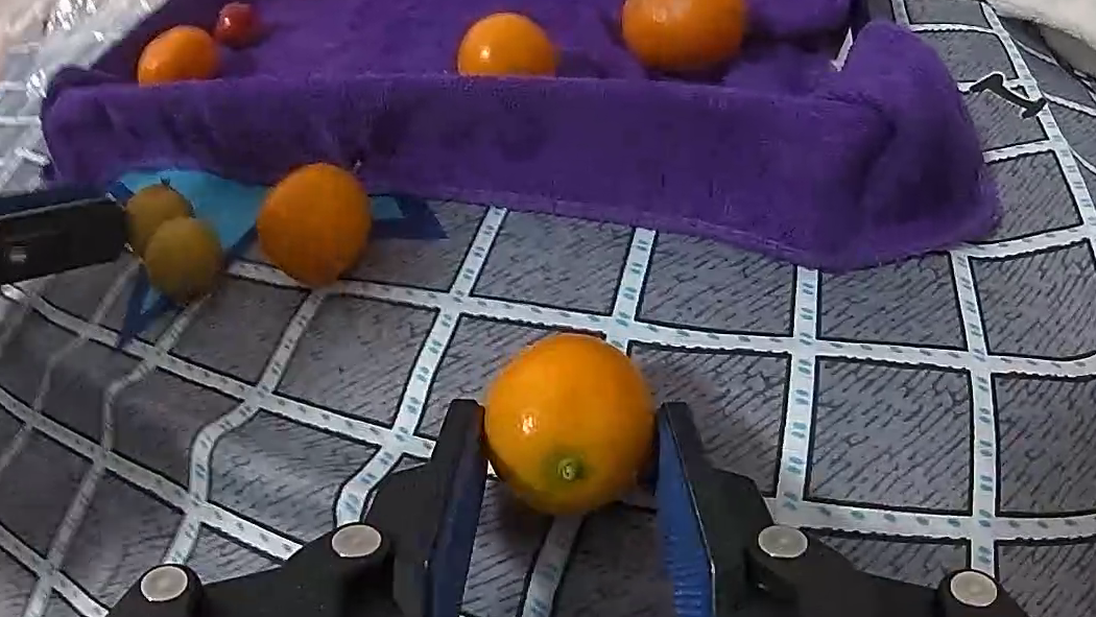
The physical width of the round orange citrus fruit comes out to 3.0 centimetres.
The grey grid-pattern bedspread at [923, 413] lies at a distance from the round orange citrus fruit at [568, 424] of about 7.7 centimetres.
